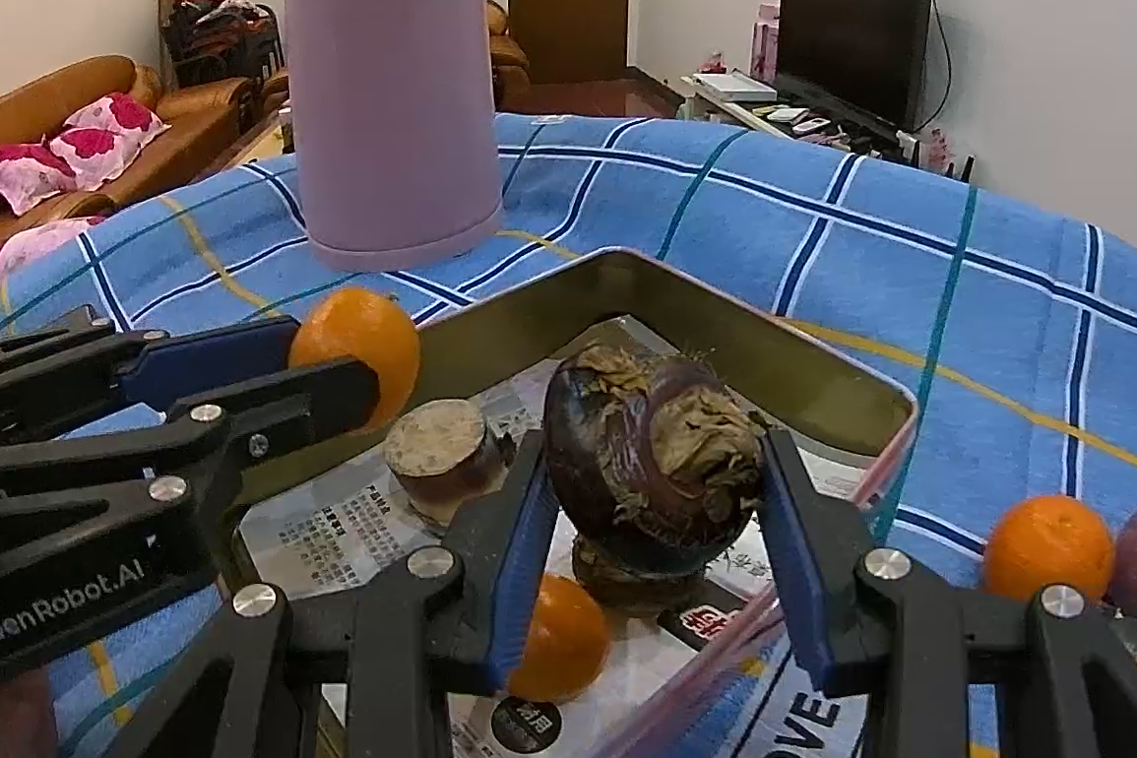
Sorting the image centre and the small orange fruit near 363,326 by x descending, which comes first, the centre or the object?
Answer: the centre
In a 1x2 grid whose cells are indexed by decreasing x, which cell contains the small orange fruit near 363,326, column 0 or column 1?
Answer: column 1
